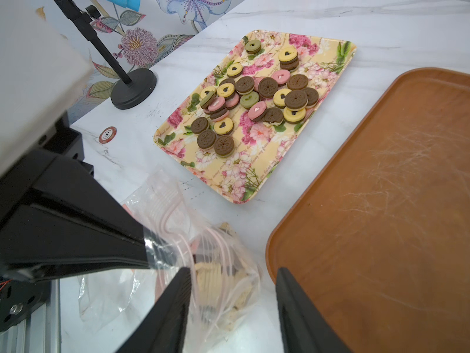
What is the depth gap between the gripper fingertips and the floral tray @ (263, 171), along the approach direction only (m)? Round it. About 0.17 metres.
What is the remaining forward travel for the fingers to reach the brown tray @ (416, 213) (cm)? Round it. About 9 centimetres along the axis.
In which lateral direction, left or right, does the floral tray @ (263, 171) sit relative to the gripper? For the floral tray @ (263, 171), it's right.
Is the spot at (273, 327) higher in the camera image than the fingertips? No.
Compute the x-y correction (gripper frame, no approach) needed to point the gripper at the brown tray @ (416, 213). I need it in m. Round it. Move the gripper 0.17 metres to the right and 0.03 metres down.
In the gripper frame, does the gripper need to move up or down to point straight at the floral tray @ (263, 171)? It's down.
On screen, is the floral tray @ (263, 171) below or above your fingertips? In the photo, the floral tray @ (263, 171) is above the fingertips.
